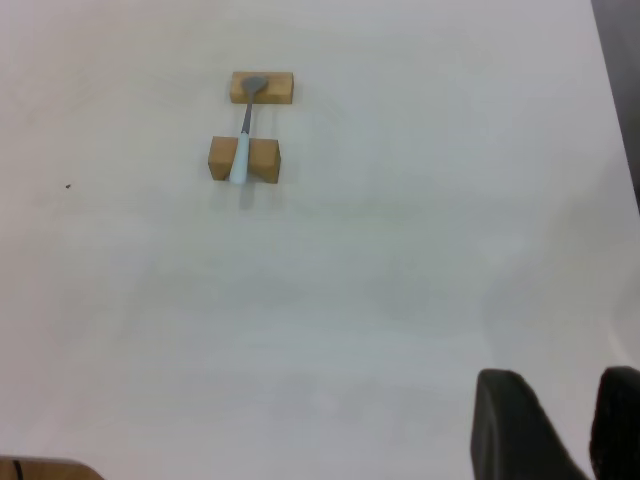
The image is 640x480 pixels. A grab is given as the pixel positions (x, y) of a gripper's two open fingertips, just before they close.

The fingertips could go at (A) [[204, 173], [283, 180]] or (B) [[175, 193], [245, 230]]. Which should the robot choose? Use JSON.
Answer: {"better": "A", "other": "misses"}

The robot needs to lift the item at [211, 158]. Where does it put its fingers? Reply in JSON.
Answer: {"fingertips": [[202, 184], [294, 164]]}

